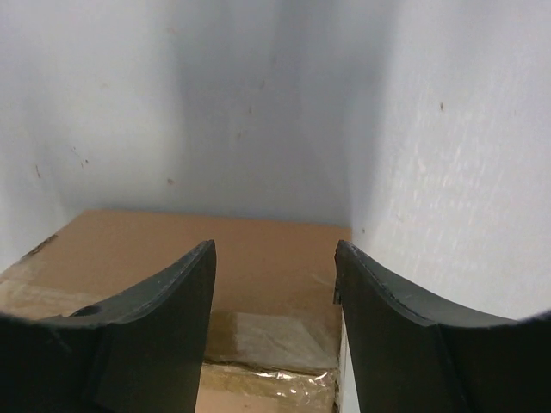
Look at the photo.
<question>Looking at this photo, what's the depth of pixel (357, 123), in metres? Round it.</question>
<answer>0.18</answer>
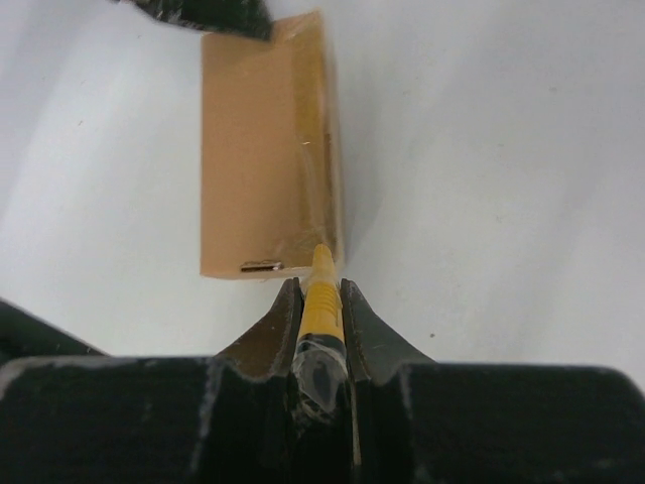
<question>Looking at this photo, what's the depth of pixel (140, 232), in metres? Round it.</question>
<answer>0.35</answer>
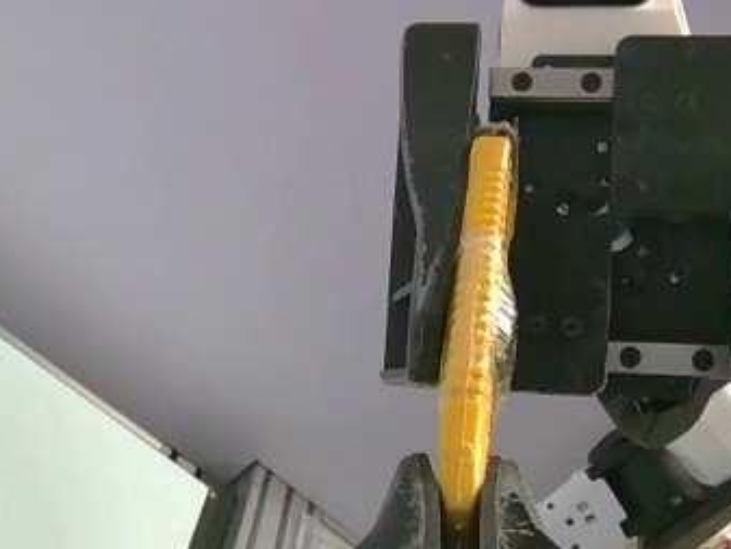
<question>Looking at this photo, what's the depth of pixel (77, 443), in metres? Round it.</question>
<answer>0.73</answer>
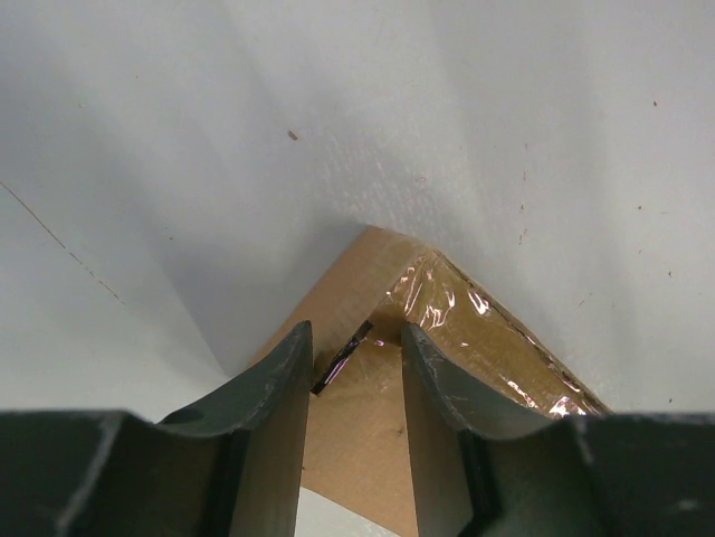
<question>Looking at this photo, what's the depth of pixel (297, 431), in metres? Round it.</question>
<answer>0.11</answer>
